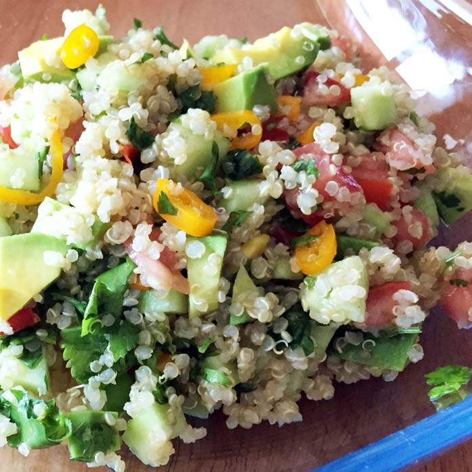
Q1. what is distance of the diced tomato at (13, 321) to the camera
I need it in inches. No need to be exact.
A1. 8 inches

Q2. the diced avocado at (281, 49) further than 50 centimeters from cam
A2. No

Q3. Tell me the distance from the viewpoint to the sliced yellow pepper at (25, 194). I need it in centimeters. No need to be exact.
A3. 20 centimeters

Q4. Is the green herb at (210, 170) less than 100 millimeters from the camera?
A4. No

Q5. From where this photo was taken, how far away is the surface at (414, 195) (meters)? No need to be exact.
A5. 0.22 meters

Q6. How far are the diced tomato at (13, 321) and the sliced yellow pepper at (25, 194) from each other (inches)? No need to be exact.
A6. 1 inch

